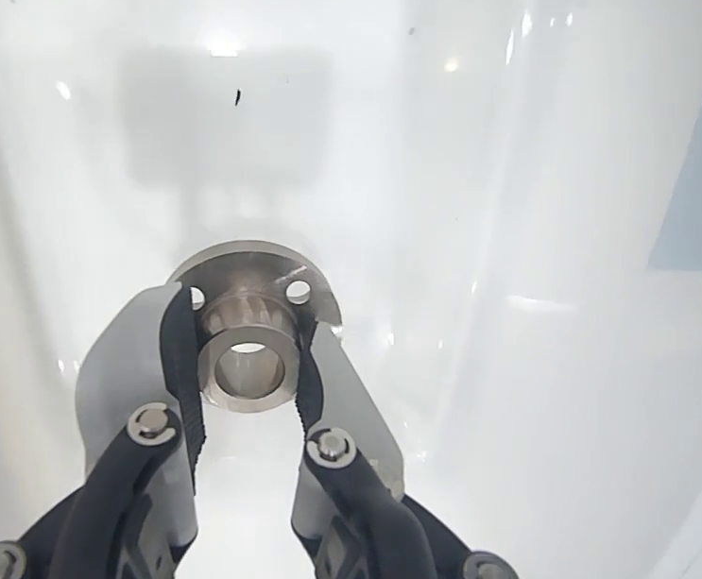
Tell me the distance between the spot at pixel (441, 7) and the spot at pixel (571, 229). Answer in cm.
~9.2 cm
please estimate depth for the tray @ (314, 69)
Answer in cm.
~15.0 cm
Find the depth of the spot at pixel (571, 229). Answer in cm.
~19.1 cm
Between the tray @ (314, 69) and the spot at pixel (692, 31), what's the distance in cm?
~12.7 cm
What distance is the spot at pixel (441, 7) from the camera at in cm?
~15.3 cm
the depth at the spot at pixel (371, 318) in cm?
~18.8 cm
Please tell me the depth of the spot at pixel (692, 31) as seen from the camera. Answer in cm.
~17.5 cm
